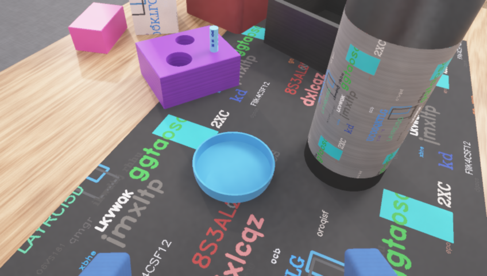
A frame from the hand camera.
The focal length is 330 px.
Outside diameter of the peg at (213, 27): 0.7 centimetres
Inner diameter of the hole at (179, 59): 2.1 centimetres
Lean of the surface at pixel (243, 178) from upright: 90°
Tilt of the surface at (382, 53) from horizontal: 90°
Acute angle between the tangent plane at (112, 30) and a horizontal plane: 90°
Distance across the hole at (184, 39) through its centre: 1.7 centimetres
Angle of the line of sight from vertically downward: 44°
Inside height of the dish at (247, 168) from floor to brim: 0.8 centimetres
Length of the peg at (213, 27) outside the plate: 2.0 centimetres
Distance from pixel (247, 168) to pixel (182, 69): 9.3 centimetres
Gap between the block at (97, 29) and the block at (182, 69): 4.8 centimetres
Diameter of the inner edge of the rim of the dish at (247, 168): 5.3 centimetres
